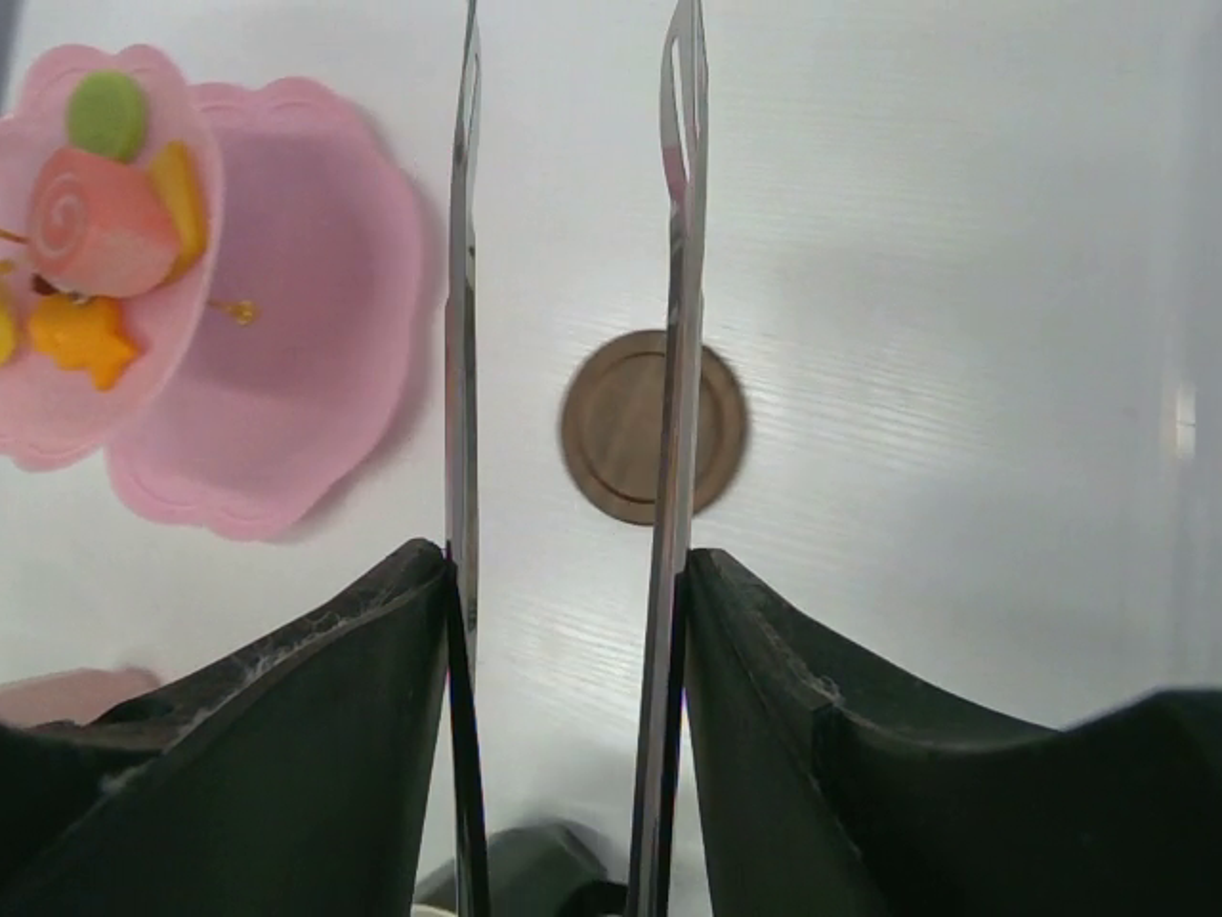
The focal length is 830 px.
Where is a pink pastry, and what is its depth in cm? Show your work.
Position in the image: (104, 237)
Edge pixels: (30, 206), (177, 253)
Apparent span = √((177 - 30)² + (253 - 206)²) = 154 px
True span ≈ 6.3 cm
Distance = focal length · true span / apparent span = 830 · 6.3 / 154 = 34.0 cm
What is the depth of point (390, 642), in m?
0.102
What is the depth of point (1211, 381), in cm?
30.2
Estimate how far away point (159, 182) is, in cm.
35.1
